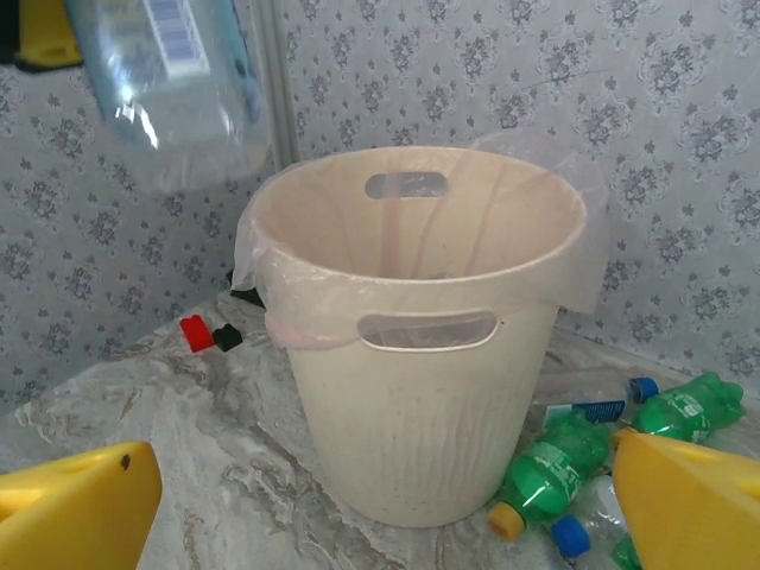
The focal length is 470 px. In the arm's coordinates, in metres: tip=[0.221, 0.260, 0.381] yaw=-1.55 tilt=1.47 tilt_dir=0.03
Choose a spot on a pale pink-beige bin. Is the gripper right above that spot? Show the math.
Pale pink-beige bin: pixel (416, 393)
Where the gripper would land: below the image
Error right in the image ≈ 0.015 m
Error up in the image ≈ 0.179 m
Image right, in the arm's axes = (cos(yaw), sin(yaw)) = (cos(-1.55), sin(-1.55)) = (0.021, -1.000)
Image up, in the arm's axes = (-sin(yaw), cos(yaw)) = (1.000, 0.021)
Move = error right × image right + error up × image up = 0.015 × (0.021, -1.000) + 0.179 × (1.000, 0.021) = (0.179, -0.011) m
Goal = tip + move = (0.221, 0.260) + (0.179, -0.011) = (0.400, 0.249) m
Length of the move = √(0.179² + (-0.011)²) = 0.179 m
Lined up (within 0.02 m)? 0.179 ≥ 0.02, so no
